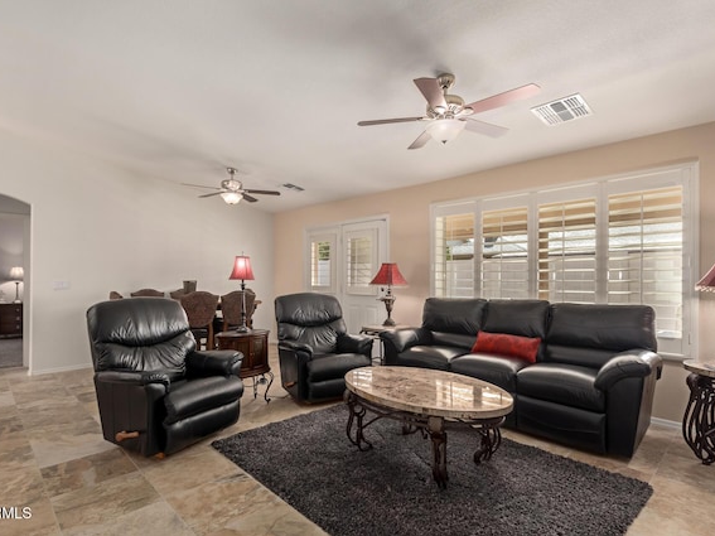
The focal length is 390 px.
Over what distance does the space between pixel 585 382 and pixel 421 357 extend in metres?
1.42

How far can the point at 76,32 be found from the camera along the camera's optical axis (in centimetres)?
277

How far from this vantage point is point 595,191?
3960 millimetres

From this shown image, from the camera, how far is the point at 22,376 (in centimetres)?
509

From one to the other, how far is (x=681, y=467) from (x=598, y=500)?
0.95 m

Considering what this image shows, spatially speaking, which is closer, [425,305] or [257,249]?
[425,305]

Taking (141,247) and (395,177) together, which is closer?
(395,177)

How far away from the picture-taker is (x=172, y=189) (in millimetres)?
6605

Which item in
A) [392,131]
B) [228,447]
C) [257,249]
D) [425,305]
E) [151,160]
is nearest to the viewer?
[228,447]

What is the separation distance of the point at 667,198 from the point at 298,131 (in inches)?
139

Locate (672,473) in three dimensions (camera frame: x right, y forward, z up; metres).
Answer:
(2.09, 2.67, -1.37)

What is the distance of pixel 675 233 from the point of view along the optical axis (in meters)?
3.52

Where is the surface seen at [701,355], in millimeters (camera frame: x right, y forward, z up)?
(2902, 3393, -734)

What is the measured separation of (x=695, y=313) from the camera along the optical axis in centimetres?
341

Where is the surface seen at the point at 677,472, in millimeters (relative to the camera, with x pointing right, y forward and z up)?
(2139, 2683, -1366)

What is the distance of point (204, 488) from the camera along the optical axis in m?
2.38

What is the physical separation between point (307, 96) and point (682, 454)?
4.03 m

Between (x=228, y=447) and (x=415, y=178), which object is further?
(x=415, y=178)

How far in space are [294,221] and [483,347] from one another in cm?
466

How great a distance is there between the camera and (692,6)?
2117 mm

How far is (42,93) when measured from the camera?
12.7 feet

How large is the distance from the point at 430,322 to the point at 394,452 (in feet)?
6.44

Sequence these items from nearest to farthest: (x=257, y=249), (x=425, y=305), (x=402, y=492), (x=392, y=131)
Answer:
1. (x=402, y=492)
2. (x=392, y=131)
3. (x=425, y=305)
4. (x=257, y=249)
